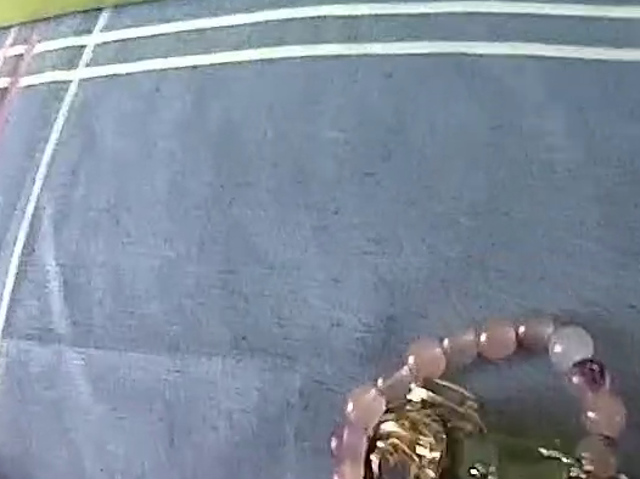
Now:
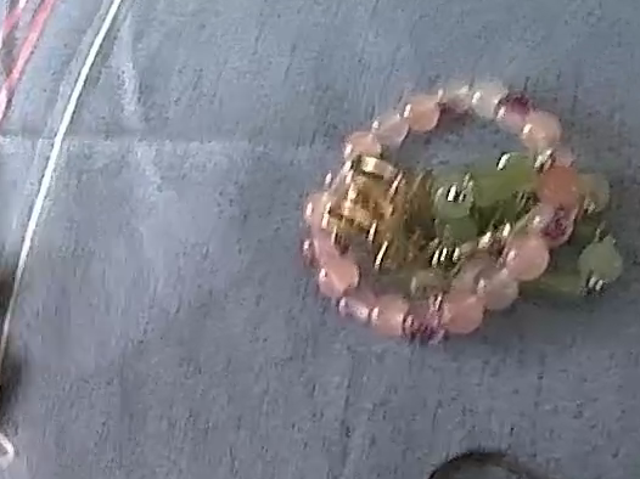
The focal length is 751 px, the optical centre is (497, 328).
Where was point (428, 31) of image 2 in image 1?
[333, 222]
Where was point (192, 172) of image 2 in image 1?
[121, 382]
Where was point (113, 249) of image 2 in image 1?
[56, 460]
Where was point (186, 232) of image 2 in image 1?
[119, 446]
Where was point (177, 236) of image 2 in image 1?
[111, 450]
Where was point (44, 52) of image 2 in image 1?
out of view
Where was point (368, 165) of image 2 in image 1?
moved
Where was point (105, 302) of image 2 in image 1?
out of view
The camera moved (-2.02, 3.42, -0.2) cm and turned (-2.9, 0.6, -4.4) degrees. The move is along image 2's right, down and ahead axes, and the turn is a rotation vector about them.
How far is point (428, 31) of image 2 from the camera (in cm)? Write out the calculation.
In image 1: (333, 222)
Lens distortion: too large to triangulate
Depth by eye ≈ 16.4 cm
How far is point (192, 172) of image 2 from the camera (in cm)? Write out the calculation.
In image 1: (121, 382)
Lens distortion: too large to triangulate
Depth by eye ≈ 16.2 cm
